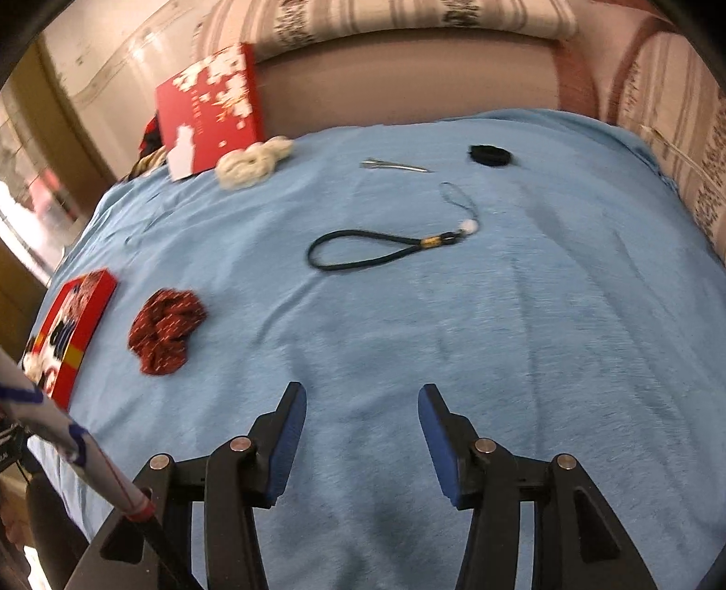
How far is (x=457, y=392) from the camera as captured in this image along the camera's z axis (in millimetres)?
145

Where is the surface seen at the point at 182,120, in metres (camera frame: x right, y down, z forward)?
(-0.348, -0.348, 0.394)

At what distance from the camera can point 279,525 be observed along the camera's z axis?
114 mm

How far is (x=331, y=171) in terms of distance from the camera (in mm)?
322

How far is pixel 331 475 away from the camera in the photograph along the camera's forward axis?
13.0cm

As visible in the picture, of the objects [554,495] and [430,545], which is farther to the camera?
[430,545]

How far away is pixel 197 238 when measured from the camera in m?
0.296

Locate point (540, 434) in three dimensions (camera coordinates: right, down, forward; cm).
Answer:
(9.5, 7.3, 11.7)

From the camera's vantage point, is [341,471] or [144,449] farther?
[144,449]

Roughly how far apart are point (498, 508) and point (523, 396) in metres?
0.104

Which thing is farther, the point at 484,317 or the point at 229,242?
the point at 229,242

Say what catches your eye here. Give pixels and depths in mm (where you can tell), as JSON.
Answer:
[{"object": "red lid", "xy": [210, 109], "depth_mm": 380}, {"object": "red dotted scrunchie", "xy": [166, 327], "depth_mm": 201}, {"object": "cream scrunchie", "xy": [253, 160], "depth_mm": 359}, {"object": "metal hair clip", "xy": [394, 165], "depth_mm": 302}, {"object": "dark cord strap", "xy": [375, 248]}]

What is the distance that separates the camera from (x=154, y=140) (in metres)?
0.611

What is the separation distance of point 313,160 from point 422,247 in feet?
0.767

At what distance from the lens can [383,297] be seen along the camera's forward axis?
19.8 centimetres

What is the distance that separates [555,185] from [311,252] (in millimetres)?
258

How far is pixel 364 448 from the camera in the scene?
0.137 m

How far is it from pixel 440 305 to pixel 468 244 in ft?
0.203
